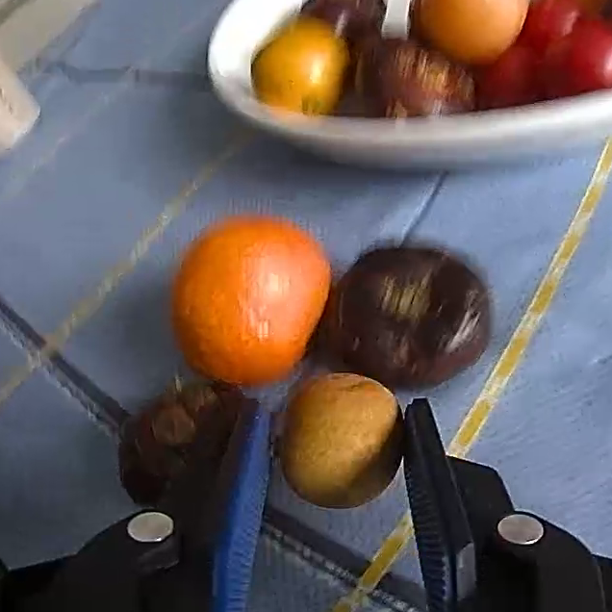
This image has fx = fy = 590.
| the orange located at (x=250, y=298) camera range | 14.5cm |
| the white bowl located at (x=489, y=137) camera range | 15.8cm |
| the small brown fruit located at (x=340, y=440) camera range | 11.4cm |
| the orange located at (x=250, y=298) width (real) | 4.0cm |
